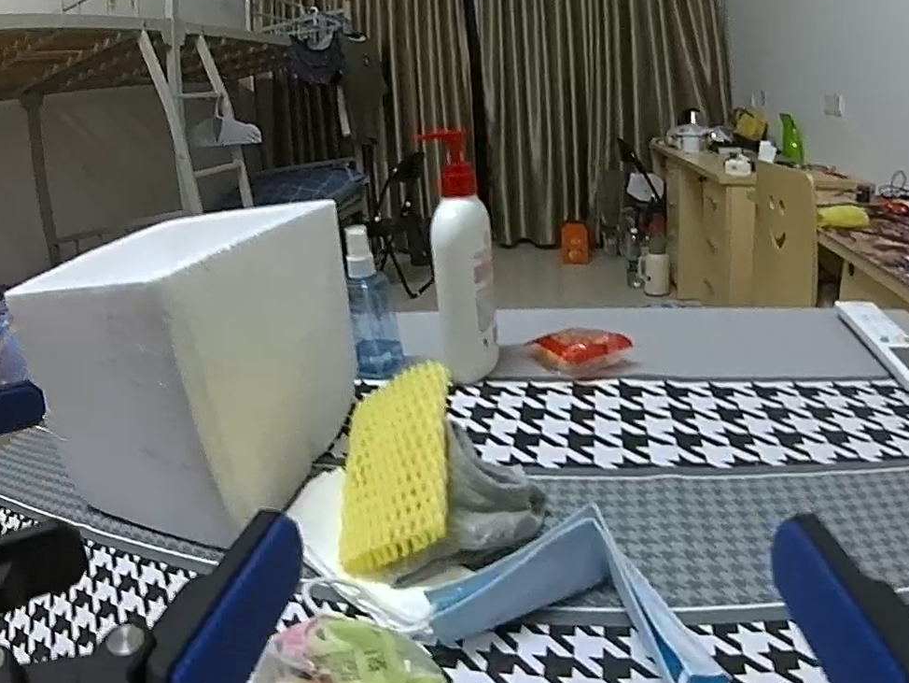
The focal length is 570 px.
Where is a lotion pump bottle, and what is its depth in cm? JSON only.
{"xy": [465, 268], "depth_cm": 42.6}
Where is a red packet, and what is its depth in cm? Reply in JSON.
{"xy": [581, 346], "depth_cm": 45.9}
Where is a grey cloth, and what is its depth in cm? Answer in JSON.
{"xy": [494, 500], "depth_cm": 27.7}
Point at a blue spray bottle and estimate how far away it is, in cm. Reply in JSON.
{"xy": [371, 320], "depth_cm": 46.9}
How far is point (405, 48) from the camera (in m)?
3.454
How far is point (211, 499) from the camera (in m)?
0.261
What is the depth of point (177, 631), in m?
0.067
